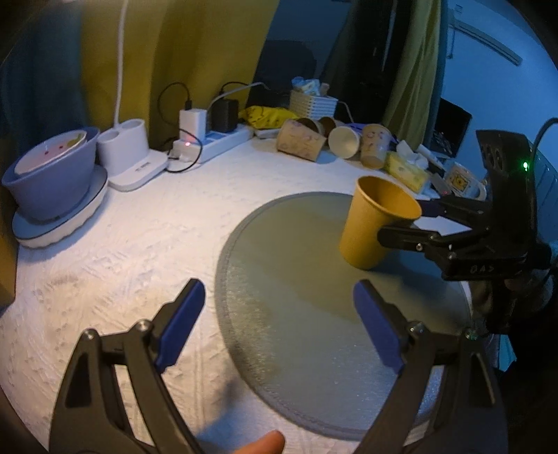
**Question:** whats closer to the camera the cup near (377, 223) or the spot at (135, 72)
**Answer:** the cup near (377, 223)

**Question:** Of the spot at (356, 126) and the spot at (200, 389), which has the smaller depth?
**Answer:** the spot at (200, 389)

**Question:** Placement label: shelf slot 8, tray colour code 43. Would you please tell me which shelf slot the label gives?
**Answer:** Shelf slot 8.

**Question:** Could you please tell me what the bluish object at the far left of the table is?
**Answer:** It looks like a bowl sitting on a plate.

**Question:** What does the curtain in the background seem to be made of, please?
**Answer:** It seems to be made of fabric.

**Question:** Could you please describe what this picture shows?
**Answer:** A robot gripper holds a yellow cup over a round grey mat on a white table, with more cups, bowls and charging cables towards the back and another gripper's fingers in the foreground.

